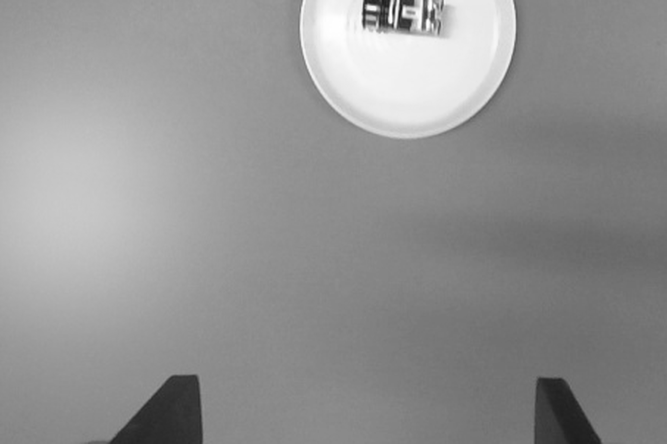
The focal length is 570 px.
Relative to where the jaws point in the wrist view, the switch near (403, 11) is 0.18 m up.
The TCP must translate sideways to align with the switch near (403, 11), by 0.01 m right.
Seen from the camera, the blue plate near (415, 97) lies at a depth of 0.51 m.
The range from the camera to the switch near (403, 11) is 0.47 m.
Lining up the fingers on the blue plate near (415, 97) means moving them 0.02 m right and 0.12 m up.
